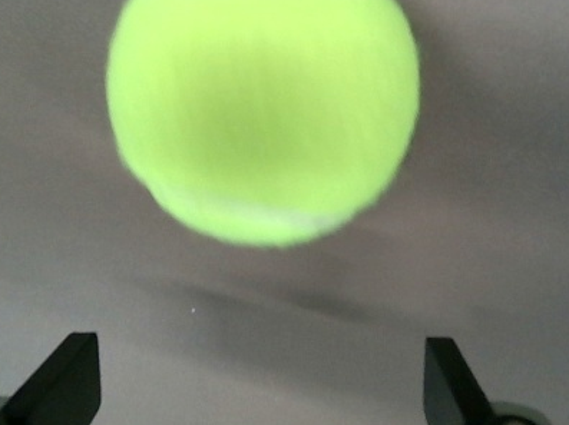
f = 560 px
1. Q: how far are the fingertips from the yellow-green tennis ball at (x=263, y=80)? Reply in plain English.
Right now, the yellow-green tennis ball at (x=263, y=80) is 3.2in from the gripper tips.
